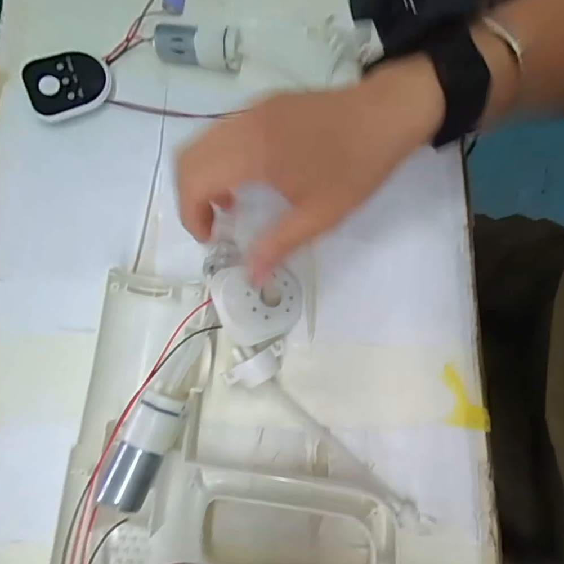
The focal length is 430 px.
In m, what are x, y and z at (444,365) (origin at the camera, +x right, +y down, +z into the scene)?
(0.105, 0.054, 0.271)

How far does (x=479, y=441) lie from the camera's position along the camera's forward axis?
0.855ft

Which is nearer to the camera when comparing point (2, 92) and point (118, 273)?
point (118, 273)

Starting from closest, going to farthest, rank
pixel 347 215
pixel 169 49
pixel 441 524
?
1. pixel 347 215
2. pixel 441 524
3. pixel 169 49

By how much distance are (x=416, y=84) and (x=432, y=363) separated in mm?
165

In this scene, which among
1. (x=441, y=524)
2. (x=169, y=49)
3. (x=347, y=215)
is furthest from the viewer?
(x=169, y=49)

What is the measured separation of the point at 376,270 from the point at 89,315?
0.189m

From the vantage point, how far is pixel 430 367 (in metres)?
0.271

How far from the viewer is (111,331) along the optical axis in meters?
0.268

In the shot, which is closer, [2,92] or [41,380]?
[41,380]

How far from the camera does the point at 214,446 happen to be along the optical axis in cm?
26.4

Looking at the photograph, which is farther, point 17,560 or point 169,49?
point 169,49

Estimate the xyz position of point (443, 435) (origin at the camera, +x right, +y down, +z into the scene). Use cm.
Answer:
(10.1, 9.5, 26.1)

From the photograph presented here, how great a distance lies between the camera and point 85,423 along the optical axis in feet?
0.821

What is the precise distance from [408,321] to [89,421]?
201 mm

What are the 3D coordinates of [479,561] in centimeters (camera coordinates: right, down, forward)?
(11.6, 16.3, 24.3)

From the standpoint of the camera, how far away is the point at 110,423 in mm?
253

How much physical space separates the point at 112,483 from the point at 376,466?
0.147m

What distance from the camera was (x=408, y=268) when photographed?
0.290m

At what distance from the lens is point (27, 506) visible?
0.261 metres

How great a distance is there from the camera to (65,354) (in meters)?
0.281

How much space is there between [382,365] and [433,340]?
0.037 m

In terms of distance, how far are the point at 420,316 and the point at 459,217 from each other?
0.247 feet
